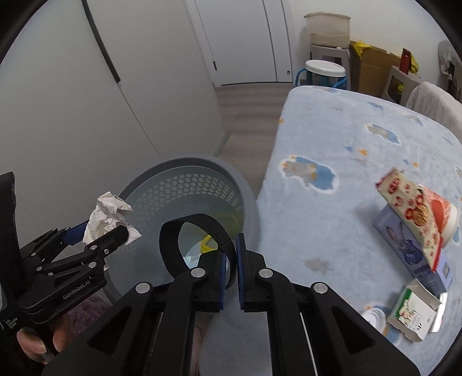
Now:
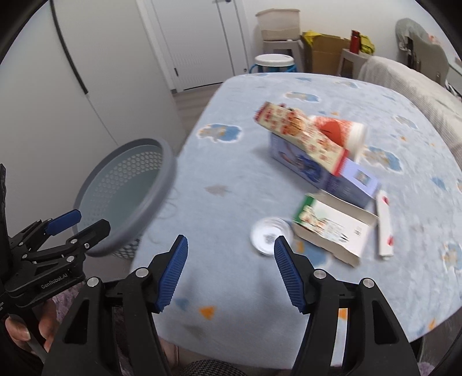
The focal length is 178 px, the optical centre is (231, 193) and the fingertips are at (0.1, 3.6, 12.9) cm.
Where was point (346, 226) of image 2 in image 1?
[424, 315]
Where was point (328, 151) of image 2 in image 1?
[435, 246]
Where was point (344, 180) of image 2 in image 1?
[435, 274]
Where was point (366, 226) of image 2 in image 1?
[434, 312]
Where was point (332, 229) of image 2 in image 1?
[415, 320]
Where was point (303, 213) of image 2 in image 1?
[402, 307]
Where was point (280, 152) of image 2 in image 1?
[388, 227]
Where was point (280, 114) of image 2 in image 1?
[407, 191]
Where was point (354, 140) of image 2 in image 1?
[449, 228]
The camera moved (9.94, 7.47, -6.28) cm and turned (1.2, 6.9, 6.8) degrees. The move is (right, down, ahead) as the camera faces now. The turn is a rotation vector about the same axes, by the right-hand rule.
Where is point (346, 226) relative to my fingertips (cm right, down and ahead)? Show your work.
In image 1: (424, 315)
Lens distortion: too large to triangulate
Depth ~ 14.3 cm
Right of the camera ~ 11.1 cm
Down from the camera ~ 3.1 cm
From the fingertips = (right, down, depth) - fingertips = (11.1, 3.1, 14.3) - (0.1, 3.6, 12.9) = (11.0, -0.5, 1.4) cm
Between the fingers? no
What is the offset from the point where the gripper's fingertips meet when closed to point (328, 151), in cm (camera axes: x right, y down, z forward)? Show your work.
In image 1: (435, 246)
Lens distortion: too large to triangulate
Depth ~ 16.3 cm
Right of the camera ~ 10.2 cm
Down from the camera ~ -4.4 cm
From the fingertips = (right, down, depth) - fingertips = (10.2, -4.4, 16.3) - (0.1, 3.6, 12.9) = (10.1, -8.0, 3.4) cm
Between the fingers? no
